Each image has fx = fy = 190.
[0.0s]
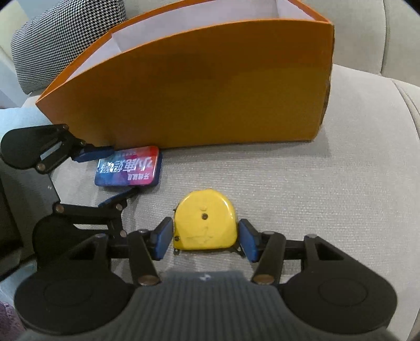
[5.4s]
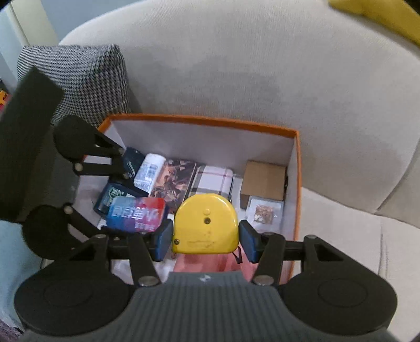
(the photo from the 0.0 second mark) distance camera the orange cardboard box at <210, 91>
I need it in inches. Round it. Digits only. 5
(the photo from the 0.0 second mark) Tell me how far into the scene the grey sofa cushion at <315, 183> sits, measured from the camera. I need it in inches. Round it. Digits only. 6
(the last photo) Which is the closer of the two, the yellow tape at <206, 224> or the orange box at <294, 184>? yellow tape
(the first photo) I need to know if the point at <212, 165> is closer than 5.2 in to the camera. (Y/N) N
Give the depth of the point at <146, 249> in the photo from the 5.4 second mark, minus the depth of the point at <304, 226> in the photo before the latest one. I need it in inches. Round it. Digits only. -3
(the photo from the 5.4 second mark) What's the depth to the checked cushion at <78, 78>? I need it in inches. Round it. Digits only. 10
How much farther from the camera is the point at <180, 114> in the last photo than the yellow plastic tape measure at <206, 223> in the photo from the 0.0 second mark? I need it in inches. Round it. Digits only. 8
